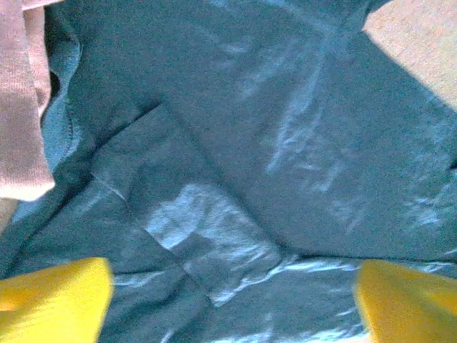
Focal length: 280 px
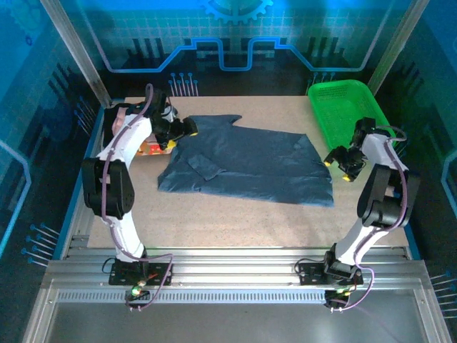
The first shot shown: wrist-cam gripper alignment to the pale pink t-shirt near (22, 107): Left: 8.3 cm / up: 4.6 cm.
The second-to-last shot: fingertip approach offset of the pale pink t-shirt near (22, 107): 3.9 cm.
